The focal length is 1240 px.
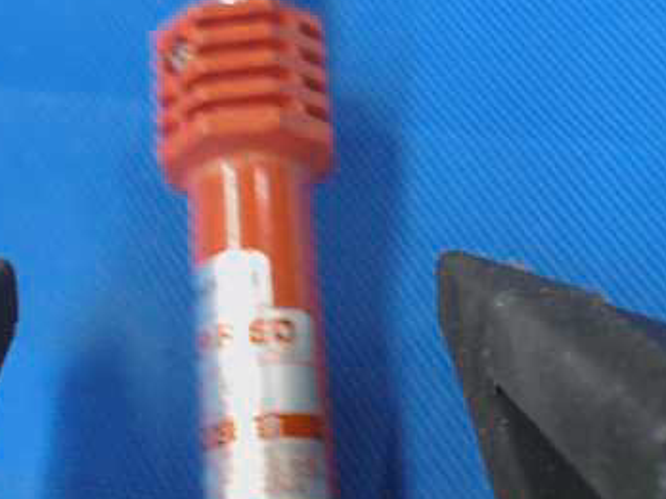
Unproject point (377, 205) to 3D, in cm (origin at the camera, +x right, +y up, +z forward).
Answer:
(0.7, 0.6, 18.2)

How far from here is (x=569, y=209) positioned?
0.592ft

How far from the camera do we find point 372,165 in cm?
18.5

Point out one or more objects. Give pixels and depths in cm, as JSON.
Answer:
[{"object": "handle", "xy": [255, 385], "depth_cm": 14.5}]

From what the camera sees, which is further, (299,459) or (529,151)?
(529,151)

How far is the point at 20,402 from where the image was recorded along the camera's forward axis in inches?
6.92

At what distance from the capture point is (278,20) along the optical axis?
6.36 inches

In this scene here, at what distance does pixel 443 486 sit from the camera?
16.6 centimetres

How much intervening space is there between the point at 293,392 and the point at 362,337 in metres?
0.031

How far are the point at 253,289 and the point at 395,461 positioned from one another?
0.035 metres

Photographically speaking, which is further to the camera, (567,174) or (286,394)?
(567,174)

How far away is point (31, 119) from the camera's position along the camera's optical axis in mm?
194

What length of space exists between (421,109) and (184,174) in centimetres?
4.4

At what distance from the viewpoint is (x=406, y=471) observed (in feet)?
0.551

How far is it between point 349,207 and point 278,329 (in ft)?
0.128

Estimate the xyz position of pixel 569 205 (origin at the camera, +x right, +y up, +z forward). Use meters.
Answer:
(0.034, 0.006, 0.181)

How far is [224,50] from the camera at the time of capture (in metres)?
0.160

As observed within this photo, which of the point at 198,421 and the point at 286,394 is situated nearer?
the point at 286,394
